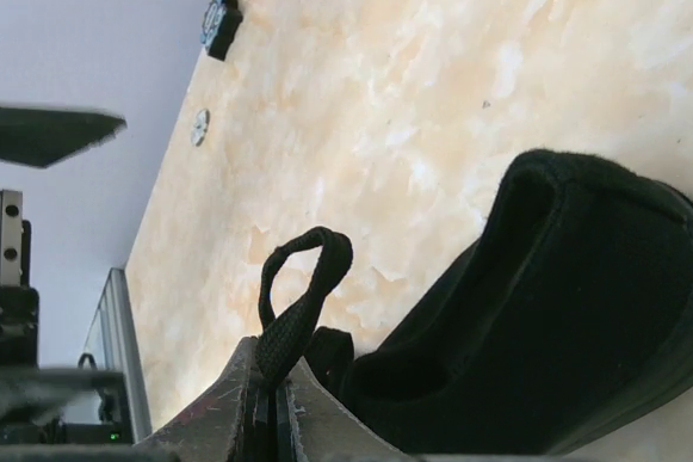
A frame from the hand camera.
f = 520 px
Distance from the fingertips to the shoe at x=577, y=319: 0.081 m.
